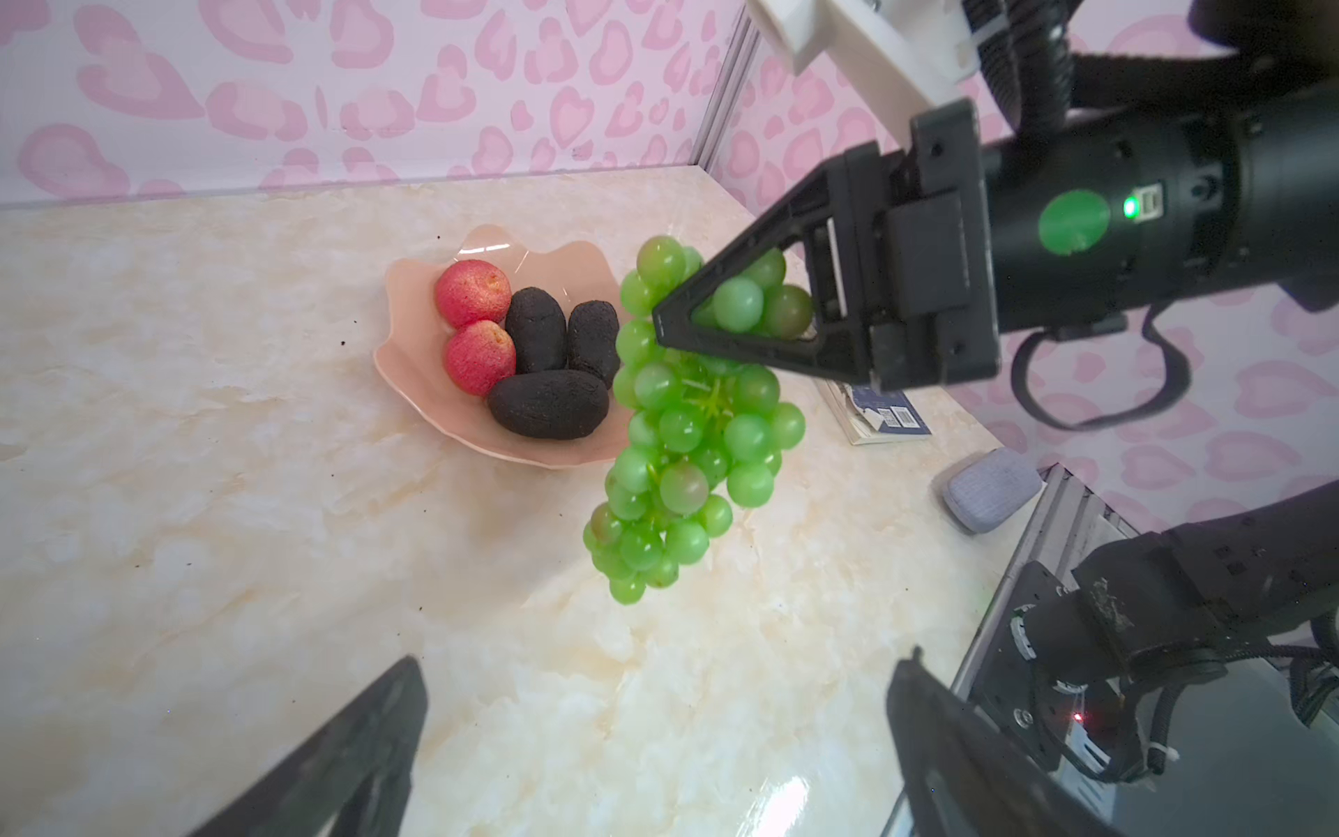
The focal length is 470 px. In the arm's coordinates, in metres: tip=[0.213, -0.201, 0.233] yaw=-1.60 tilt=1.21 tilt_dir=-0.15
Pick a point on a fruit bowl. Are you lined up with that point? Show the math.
Fruit bowl: pixel (569, 271)
Going straight down, the gripper lands at: (517, 798)
Gap right in the image: about -0.026 m, ignoring height (the point only appears right of the landing spot because of the viewpoint)
Gap up in the image: about 0.382 m
Image right, in the arm's axes = (cos(yaw), sin(yaw)) = (cos(-1.60), sin(-1.60)) = (-0.029, -1.000)
Image up, in the arm's axes = (-sin(yaw), cos(yaw)) = (1.000, -0.029)
Move = gap right * image right + gap up * image up = -0.026 * (-0.029, -1.000) + 0.382 * (1.000, -0.029) = (0.383, 0.015) m
Target = tip + move = (0.213, -0.201) + (0.383, 0.015) = (0.596, -0.186) m
Length of the move = sqrt(0.383^2 + 0.015^2) = 0.383 m
Lined up (within 0.02 m)? 0.383 >= 0.02, so no
